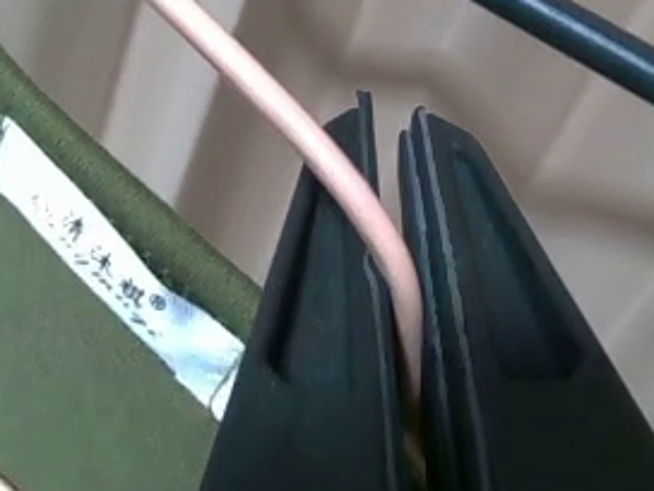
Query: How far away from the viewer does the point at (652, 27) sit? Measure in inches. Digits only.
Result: 18.2
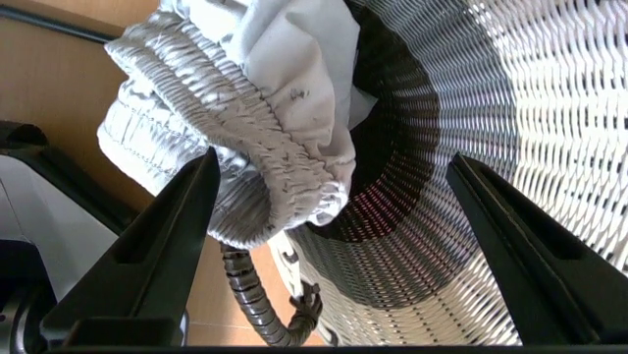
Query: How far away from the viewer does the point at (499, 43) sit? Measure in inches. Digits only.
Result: 14.0
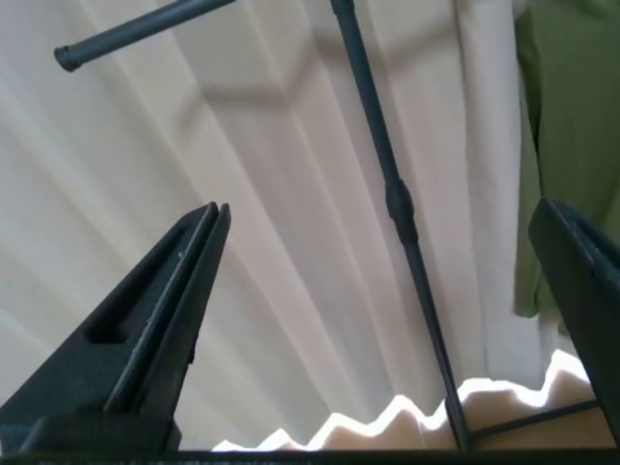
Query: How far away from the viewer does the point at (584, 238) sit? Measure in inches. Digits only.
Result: 5.1
